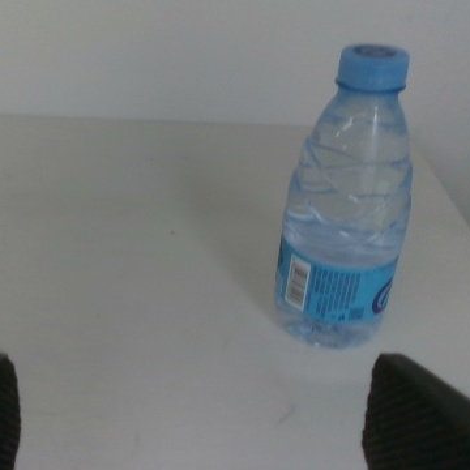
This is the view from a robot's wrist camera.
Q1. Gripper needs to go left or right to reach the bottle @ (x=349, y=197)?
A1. Right

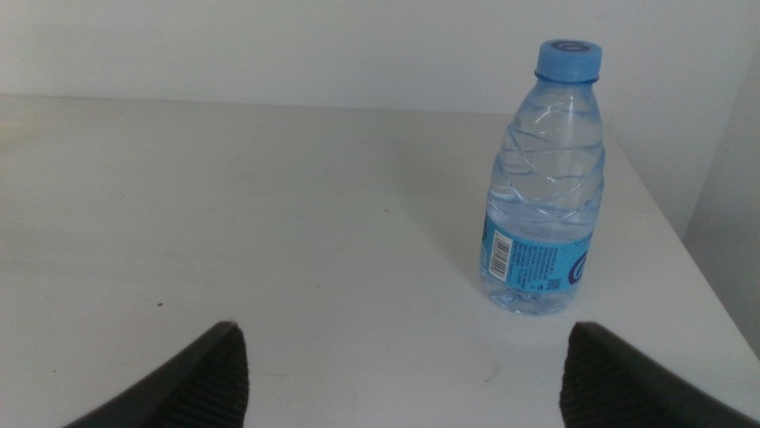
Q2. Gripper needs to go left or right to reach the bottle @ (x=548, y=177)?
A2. Right

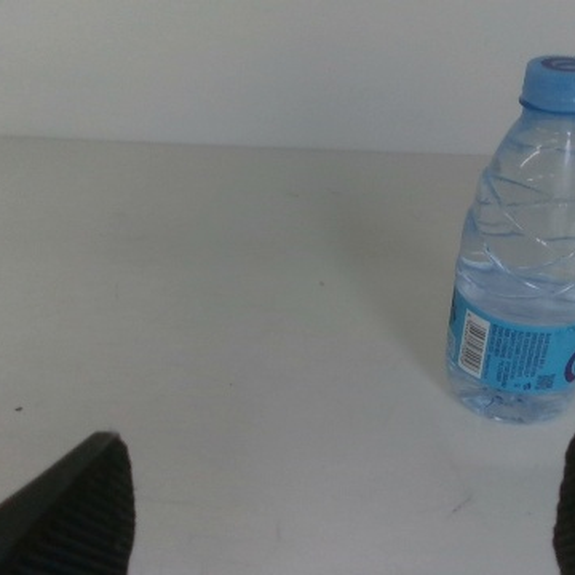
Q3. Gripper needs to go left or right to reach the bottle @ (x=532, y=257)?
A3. Right

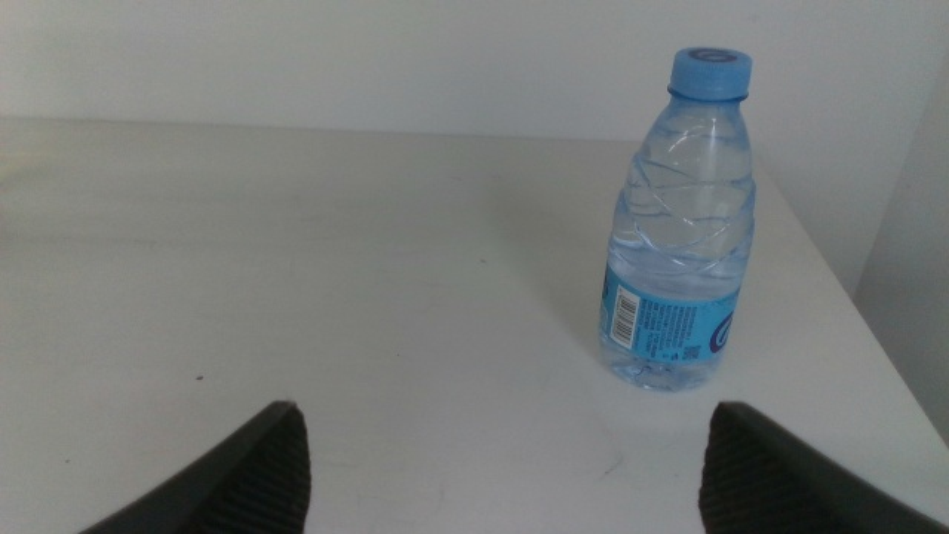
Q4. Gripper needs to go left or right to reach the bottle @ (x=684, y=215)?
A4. Right

